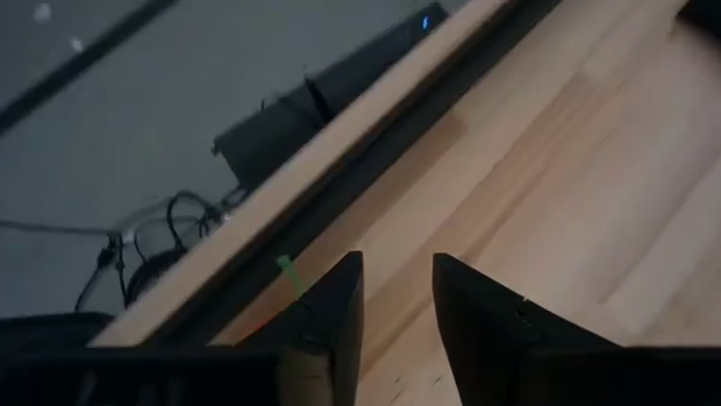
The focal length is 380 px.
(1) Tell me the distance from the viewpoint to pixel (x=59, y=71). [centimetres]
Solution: 124.8
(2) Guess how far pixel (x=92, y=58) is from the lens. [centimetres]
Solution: 125.9
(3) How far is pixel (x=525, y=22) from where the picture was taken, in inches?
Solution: 8.9
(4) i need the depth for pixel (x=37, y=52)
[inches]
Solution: 49.5
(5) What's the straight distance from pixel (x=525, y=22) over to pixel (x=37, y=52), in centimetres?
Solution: 161.0
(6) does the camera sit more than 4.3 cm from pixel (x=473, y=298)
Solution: Yes
